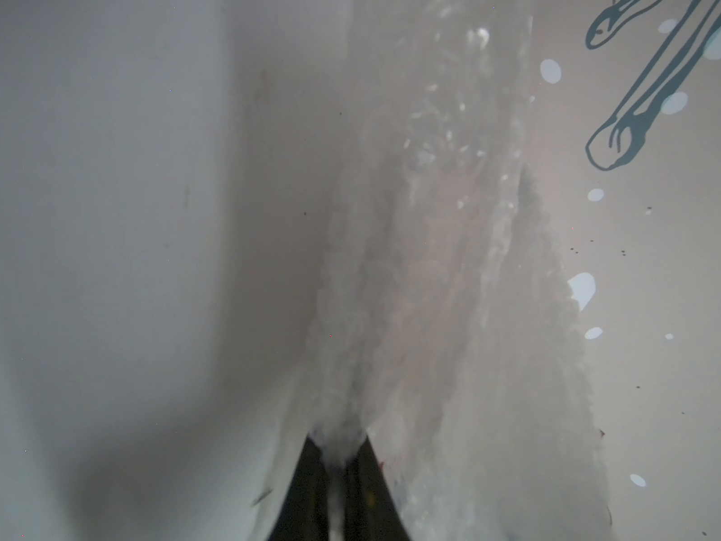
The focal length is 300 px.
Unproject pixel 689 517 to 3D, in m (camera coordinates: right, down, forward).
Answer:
(0.278, 0.196, 0.286)

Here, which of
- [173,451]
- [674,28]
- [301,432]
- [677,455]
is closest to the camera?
[173,451]

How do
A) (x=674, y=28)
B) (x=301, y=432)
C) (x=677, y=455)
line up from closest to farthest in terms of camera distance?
1. (x=301, y=432)
2. (x=674, y=28)
3. (x=677, y=455)

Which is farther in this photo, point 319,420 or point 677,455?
point 677,455

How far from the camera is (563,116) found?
25.3 cm

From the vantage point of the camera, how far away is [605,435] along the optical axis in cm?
29.8

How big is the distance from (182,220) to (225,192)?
0.040ft

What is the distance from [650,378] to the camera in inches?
10.66

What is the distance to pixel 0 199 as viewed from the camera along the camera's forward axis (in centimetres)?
4.3

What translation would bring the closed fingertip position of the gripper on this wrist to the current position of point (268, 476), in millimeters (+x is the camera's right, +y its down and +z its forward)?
(-23, 17, 6)

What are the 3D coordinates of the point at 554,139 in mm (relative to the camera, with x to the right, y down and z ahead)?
(156, -99, 259)

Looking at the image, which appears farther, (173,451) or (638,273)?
(638,273)

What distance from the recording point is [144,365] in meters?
0.07

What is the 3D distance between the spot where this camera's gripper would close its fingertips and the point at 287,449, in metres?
0.02

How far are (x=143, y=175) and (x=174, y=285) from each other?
0.02 meters

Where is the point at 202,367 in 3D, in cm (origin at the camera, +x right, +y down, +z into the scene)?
(-4.2, 2.4, 7.6)

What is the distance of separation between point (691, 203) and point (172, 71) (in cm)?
32.1

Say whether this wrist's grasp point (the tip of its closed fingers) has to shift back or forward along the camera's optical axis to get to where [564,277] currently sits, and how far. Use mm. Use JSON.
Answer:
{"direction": "forward", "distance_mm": 173}

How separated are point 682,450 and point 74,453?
39.9 centimetres

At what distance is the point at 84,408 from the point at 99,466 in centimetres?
1.4

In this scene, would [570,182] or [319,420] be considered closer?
[319,420]

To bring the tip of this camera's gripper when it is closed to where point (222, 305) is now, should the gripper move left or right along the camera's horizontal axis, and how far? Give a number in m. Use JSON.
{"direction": "left", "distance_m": 0.028}

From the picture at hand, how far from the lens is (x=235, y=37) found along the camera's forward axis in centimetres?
6.6

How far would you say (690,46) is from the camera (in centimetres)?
21.8

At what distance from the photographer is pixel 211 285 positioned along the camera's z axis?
0.07 meters

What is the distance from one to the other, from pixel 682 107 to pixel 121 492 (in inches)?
13.79

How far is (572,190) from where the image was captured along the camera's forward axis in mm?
262
